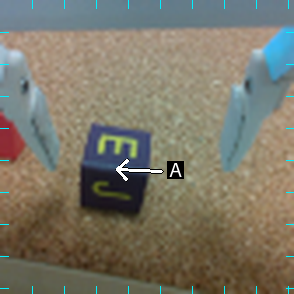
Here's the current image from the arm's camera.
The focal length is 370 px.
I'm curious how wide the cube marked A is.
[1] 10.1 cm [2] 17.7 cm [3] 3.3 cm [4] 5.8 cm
3
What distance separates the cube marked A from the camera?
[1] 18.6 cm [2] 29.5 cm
1
